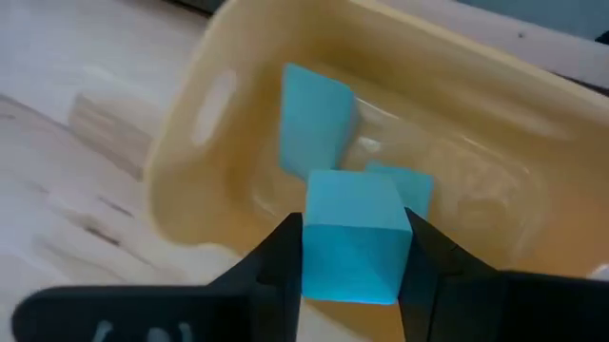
Compute the depth of the light cyan block at (354, 236) in camera coordinates.
7.9 cm
Compute the depth of the point at (491, 94) in camera coordinates.
10.6 cm
Compute the depth of the point at (531, 81) in camera coordinates.
9.0 cm
Compute the depth of the point at (121, 164) in camera coordinates.
19.4 cm
Compute the depth of the point at (165, 33) in camera coordinates.
18.8 cm
Compute the depth of the point at (400, 96) in camera coordinates.
14.1 cm
For this image, is the point at (116, 99) less than 8 cm away from the camera?
no
I want to know how far the point at (55, 246) is from the camera.
20.6 cm
